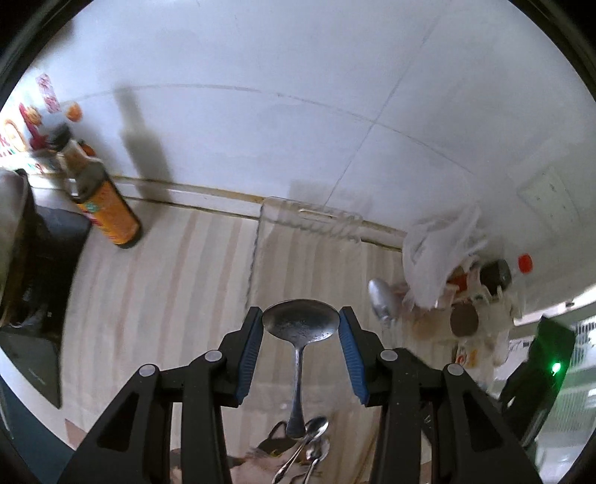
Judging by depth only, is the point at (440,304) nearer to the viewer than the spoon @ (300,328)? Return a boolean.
False
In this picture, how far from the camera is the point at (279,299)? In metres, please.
Approximately 0.345 m.
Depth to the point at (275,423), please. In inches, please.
Approximately 10.5 in.
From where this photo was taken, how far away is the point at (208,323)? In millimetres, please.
Approximately 308 mm.
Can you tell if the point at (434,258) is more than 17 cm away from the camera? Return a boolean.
True
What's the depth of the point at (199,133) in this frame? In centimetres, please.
Approximately 24.6 cm.
